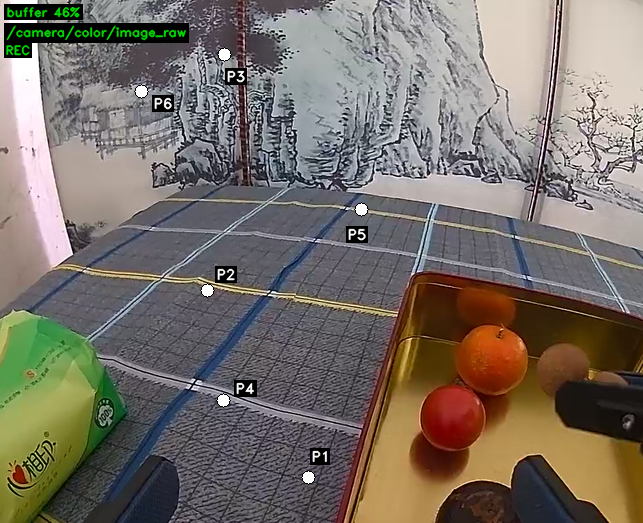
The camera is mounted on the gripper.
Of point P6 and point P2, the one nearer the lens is point P2.
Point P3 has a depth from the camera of sixty centimetres.
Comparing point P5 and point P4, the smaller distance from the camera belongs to point P4.
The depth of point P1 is sixteen centimetres.
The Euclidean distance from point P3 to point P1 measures sixty-five centimetres.
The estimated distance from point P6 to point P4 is sixty-six centimetres.
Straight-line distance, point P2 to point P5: twenty-four centimetres.
